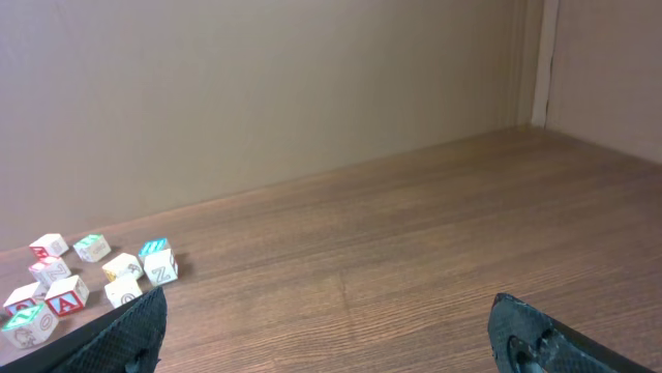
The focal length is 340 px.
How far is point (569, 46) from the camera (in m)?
0.621
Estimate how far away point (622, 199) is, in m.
0.418
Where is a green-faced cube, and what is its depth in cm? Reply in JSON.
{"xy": [93, 248], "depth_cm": 49.3}
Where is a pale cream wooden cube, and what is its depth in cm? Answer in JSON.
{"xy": [122, 290], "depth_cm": 37.8}
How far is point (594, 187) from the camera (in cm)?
45.2
